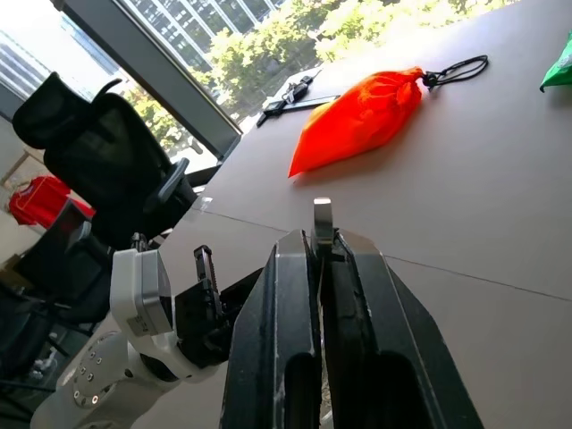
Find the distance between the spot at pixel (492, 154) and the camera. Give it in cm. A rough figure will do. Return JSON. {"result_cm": 33}
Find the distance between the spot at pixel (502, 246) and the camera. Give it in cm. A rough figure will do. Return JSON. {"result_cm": 27}
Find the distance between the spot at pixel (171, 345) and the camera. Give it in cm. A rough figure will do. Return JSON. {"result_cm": 23}
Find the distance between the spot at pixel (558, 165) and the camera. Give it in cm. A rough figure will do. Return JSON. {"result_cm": 29}
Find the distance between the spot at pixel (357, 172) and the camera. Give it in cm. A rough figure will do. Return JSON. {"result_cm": 45}
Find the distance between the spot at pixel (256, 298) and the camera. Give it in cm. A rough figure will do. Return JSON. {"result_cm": 7}
